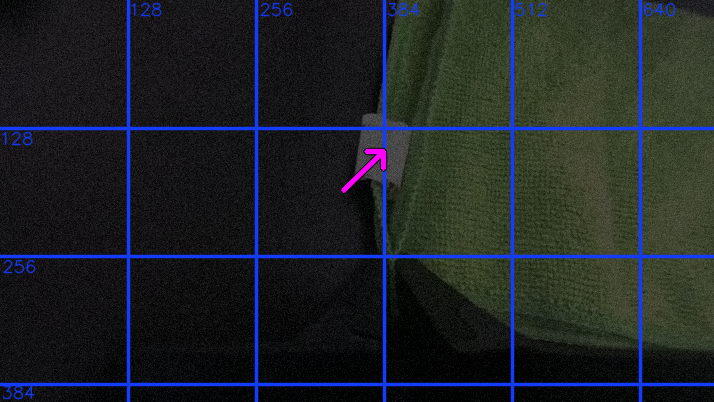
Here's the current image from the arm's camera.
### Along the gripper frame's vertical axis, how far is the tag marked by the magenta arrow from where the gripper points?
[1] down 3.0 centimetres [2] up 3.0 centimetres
2

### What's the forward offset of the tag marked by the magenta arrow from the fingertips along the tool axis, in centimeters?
2.1 centimetres

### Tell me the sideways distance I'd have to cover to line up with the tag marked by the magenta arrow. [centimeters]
Left 0.2 centimetres

